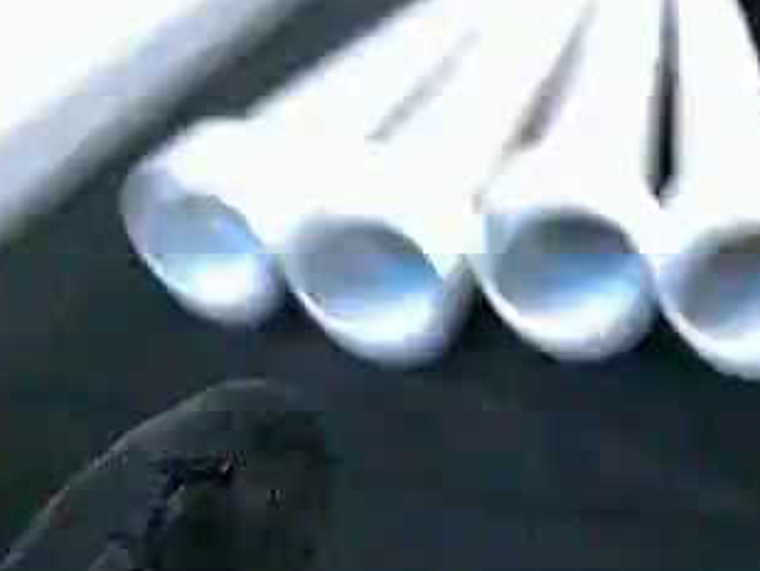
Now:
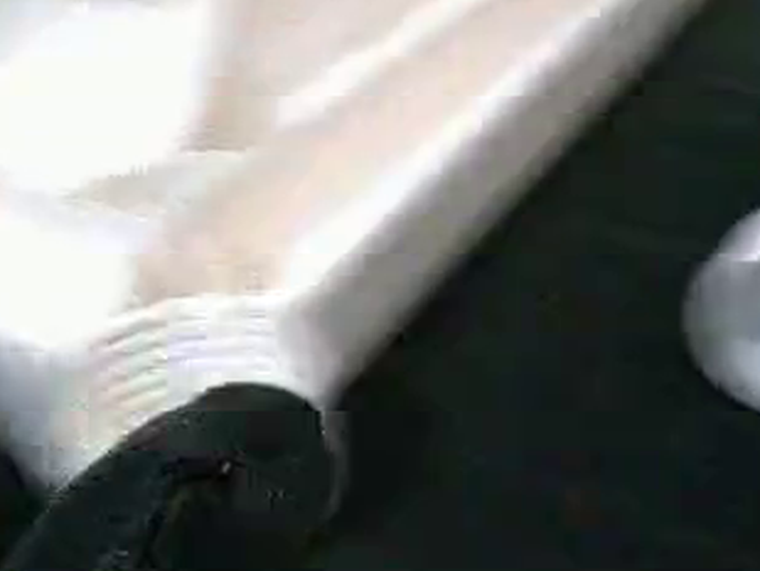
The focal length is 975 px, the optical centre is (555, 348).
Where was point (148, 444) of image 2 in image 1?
on the gripper
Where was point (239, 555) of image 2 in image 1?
on the gripper
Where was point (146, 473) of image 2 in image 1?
on the gripper
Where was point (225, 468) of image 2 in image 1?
on the gripper
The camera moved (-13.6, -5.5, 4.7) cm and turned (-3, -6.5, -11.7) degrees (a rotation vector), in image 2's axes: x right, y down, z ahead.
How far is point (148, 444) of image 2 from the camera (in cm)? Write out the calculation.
In image 1: it moves with the camera, so can't triangulate
Depth ≈ 8.1 cm
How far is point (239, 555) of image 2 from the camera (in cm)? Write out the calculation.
In image 1: it moves with the camera, so can't triangulate
Depth ≈ 8.1 cm
